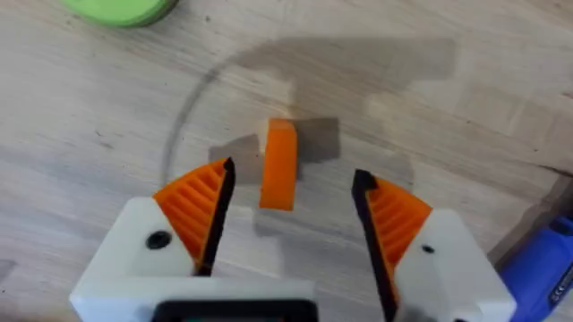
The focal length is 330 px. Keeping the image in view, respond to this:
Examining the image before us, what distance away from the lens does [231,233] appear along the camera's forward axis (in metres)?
0.284

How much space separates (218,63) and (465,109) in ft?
0.656

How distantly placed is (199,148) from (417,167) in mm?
183

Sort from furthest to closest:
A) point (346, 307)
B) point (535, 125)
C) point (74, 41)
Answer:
point (346, 307) → point (535, 125) → point (74, 41)

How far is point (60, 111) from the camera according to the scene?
0.250m

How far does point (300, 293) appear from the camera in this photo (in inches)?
4.40

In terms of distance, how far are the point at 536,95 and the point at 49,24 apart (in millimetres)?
378

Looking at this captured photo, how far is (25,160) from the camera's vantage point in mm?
258

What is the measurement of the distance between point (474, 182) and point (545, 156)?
0.210ft

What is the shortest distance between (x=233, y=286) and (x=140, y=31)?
0.205 m

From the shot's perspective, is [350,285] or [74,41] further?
[350,285]

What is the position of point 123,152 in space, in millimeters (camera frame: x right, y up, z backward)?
(-133, 3, -261)

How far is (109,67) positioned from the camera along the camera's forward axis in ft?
0.799

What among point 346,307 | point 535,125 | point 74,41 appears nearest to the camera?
point 74,41

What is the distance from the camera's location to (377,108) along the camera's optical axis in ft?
0.863

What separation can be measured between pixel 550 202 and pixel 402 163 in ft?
0.475

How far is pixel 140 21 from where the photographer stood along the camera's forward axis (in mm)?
221

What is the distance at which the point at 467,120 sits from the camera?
27.0 centimetres

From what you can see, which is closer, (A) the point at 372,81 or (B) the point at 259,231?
(A) the point at 372,81

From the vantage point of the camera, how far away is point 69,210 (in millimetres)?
271

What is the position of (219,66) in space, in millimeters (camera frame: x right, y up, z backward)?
(-53, 68, -248)

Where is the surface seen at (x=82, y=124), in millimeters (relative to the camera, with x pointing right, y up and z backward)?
(-161, 24, -253)
